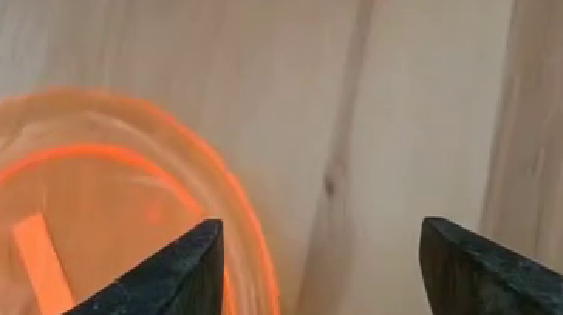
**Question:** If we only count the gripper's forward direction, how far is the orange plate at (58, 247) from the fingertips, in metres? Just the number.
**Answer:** 0.054

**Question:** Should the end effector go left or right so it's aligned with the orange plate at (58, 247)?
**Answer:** left

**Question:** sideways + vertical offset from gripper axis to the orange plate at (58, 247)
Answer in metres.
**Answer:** 0.086 to the left, 0.032 down

